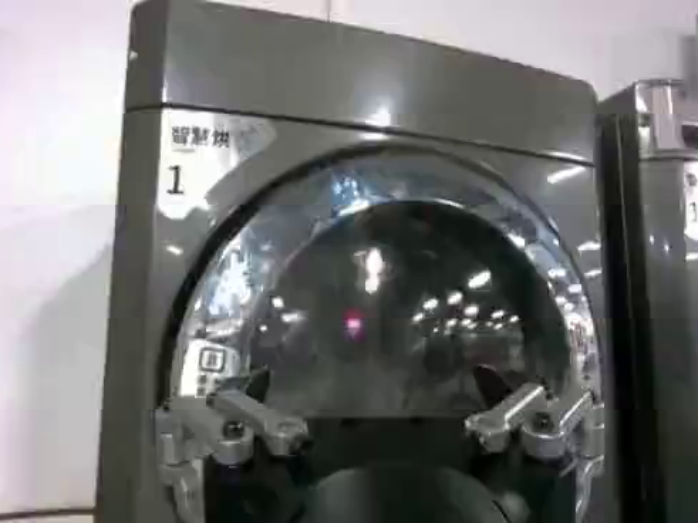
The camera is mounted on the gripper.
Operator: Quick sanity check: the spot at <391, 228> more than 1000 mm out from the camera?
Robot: no
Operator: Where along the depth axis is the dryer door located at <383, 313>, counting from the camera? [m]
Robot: about 0.612 m
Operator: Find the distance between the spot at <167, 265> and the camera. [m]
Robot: about 0.498 m
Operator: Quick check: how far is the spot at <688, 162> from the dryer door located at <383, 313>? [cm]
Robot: about 57.0 cm
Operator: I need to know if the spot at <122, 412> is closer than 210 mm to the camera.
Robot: no
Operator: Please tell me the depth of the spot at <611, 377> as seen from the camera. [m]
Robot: about 0.735 m
